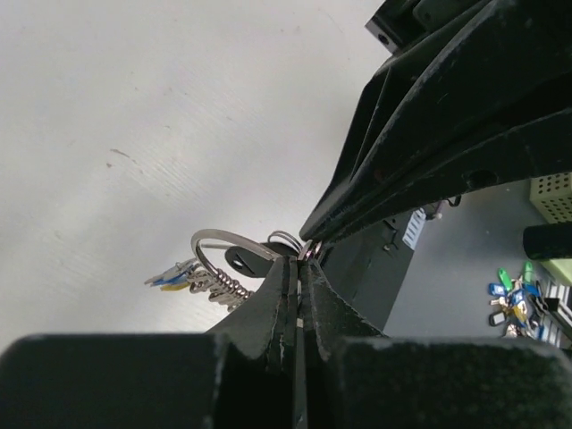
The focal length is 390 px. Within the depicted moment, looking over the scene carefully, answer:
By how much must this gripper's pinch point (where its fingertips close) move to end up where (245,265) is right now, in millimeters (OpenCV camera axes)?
(-26, 6, 43)

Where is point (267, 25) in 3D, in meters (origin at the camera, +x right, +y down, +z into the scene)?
(-0.023, -0.240, 0.495)

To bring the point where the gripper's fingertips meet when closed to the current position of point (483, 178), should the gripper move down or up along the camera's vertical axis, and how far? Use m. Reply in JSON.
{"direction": "up", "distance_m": 0.031}

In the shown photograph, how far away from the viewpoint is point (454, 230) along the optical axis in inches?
24.96

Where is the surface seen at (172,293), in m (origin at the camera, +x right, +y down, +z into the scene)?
(-0.111, 0.078, 0.388)

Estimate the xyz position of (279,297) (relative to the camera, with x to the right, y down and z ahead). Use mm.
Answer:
(-2, 21, 99)

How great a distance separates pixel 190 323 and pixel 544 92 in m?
0.366

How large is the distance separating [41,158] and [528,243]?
0.795 meters

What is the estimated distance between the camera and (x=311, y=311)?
91 mm

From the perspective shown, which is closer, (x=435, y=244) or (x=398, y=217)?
(x=398, y=217)

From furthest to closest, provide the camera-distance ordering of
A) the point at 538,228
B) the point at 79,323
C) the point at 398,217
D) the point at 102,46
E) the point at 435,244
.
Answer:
the point at 538,228, the point at 435,244, the point at 398,217, the point at 102,46, the point at 79,323

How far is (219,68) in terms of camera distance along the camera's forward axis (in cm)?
45.1

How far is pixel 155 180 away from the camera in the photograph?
396mm

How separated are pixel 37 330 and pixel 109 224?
0.104 m

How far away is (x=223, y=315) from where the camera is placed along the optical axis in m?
0.411

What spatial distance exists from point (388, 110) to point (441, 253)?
0.510 meters

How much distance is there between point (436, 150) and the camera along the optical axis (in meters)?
0.123

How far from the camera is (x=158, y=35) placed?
42.0 cm

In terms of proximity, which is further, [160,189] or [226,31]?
[226,31]

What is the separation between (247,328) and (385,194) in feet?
0.270

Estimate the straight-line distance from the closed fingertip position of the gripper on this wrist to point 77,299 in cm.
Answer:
27.8

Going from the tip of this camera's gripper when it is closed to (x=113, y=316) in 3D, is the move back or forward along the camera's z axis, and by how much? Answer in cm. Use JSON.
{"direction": "forward", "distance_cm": 20.9}

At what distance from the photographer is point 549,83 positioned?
93mm

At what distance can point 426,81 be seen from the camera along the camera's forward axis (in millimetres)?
107

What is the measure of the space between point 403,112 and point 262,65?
399 millimetres

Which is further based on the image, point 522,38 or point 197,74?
point 197,74

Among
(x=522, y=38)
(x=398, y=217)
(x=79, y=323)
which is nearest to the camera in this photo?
(x=522, y=38)
